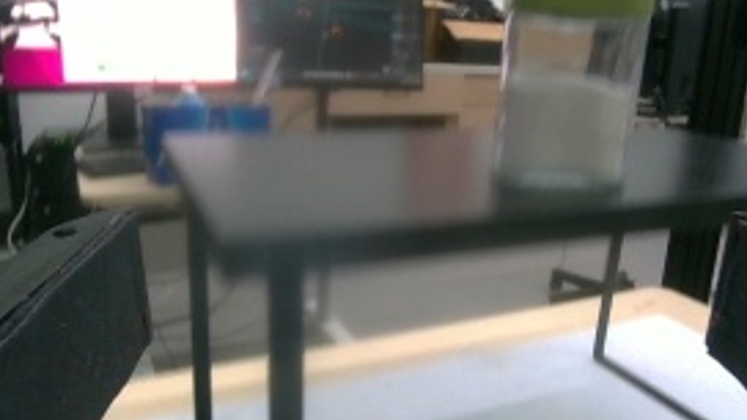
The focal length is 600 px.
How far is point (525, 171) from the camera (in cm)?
26.5
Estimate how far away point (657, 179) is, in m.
0.289
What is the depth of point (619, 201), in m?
0.243
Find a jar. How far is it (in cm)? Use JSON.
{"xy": [578, 26], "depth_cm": 24.8}
